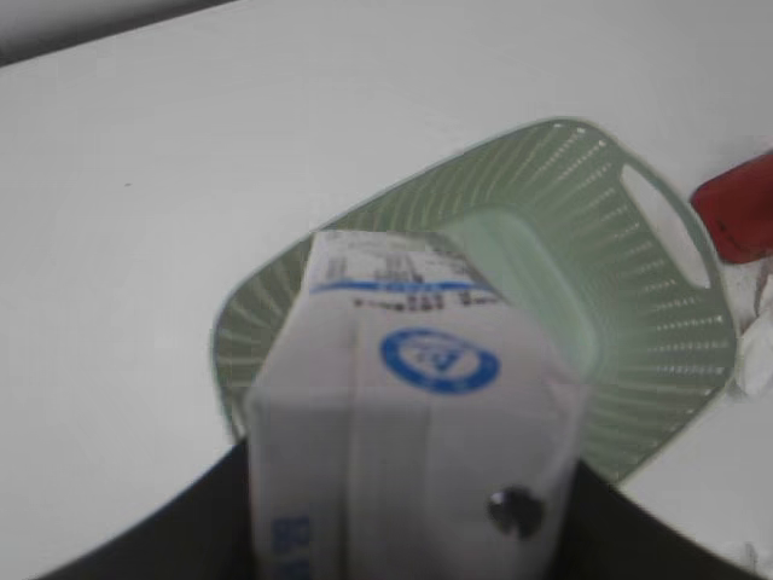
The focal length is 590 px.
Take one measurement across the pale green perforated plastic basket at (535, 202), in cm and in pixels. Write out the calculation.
Physical size ≈ 16.3 cm
Edges: (447, 160), (710, 398)
Size in the image = √((710 − 447)² + (398 − 160)²) = 355 px
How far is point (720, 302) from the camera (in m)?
0.282
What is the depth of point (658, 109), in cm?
38.7
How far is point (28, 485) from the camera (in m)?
0.289
